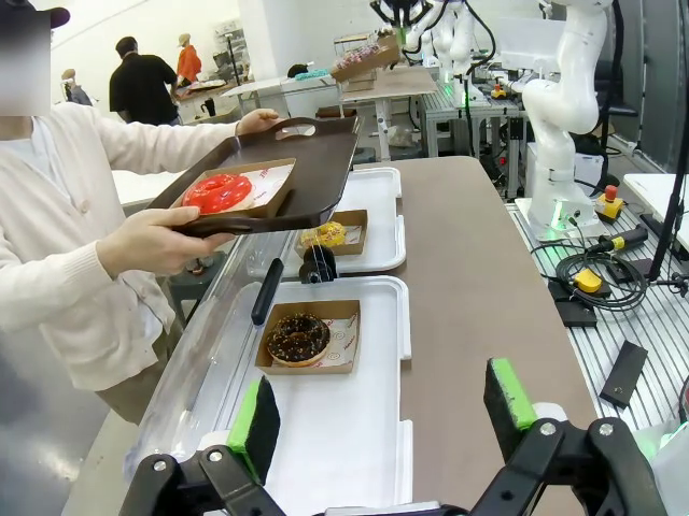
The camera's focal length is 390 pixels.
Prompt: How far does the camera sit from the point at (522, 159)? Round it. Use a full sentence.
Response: From the viewpoint of this photo, the point at (522, 159) is 256cm away.

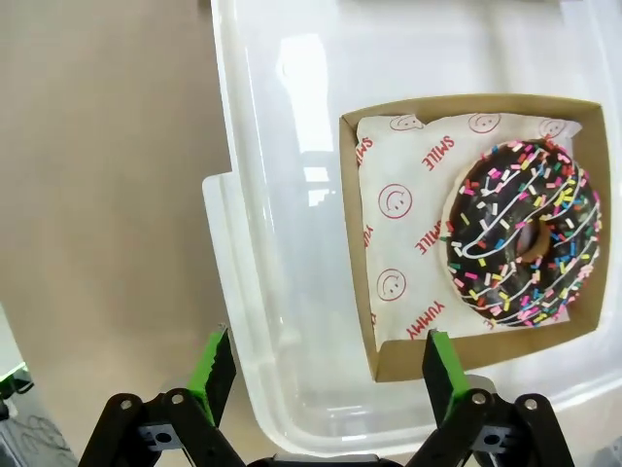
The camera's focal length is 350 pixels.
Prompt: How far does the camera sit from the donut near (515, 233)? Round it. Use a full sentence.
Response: From the viewpoint of this photo, the donut near (515, 233) is 14cm away.

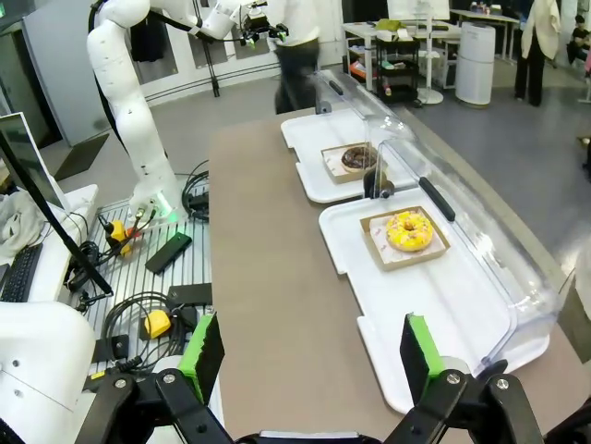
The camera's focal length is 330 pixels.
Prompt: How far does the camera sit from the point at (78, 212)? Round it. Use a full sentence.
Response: From the viewpoint of this photo, the point at (78, 212) is 105cm away.

